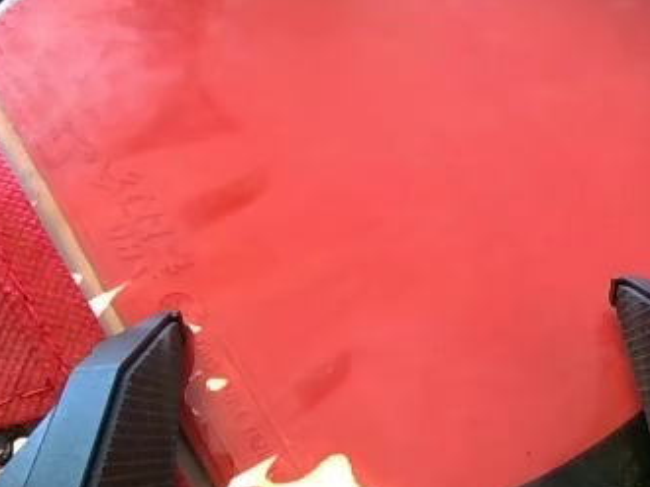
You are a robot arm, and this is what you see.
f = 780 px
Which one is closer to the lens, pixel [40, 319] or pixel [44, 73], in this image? pixel [40, 319]
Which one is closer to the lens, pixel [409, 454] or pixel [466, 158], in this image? pixel [409, 454]
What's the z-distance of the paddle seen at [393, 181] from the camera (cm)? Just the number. 14
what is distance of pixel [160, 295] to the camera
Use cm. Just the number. 13
